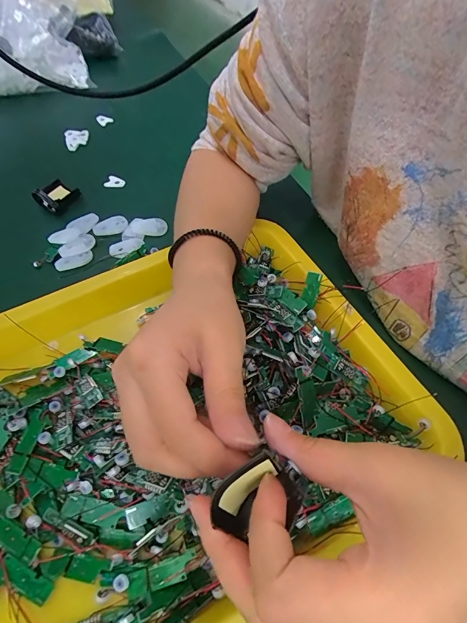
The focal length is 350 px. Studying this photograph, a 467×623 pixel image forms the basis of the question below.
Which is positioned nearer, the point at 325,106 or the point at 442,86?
the point at 442,86

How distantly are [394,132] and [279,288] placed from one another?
13.5cm

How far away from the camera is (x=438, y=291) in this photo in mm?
239

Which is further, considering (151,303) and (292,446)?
(151,303)

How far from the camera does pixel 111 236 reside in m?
0.372

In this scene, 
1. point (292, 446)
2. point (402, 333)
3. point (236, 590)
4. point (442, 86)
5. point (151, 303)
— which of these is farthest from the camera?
point (151, 303)

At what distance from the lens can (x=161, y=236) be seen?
36.9cm

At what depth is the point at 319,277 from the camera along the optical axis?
28.1cm

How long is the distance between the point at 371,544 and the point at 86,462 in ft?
0.586

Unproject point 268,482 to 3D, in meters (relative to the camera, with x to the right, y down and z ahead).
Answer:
(0.013, 0.066, 0.135)

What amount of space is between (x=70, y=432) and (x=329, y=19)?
299 mm

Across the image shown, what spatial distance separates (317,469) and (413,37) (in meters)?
0.215

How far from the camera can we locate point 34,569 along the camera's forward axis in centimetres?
20.9

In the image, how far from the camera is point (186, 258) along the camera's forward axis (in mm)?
228

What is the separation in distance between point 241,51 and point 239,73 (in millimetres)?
18

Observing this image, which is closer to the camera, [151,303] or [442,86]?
[442,86]

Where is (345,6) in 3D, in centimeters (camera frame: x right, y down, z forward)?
(6.0, -16.5, 19.1)

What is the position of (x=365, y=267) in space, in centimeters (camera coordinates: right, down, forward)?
(10.5, -3.5, 28.1)

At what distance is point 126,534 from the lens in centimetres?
21.3

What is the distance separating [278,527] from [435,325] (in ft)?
0.646

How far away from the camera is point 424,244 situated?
230mm

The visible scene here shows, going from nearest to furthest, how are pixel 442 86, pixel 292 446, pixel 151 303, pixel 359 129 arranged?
pixel 292 446 → pixel 442 86 → pixel 359 129 → pixel 151 303

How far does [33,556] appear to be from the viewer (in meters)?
0.208
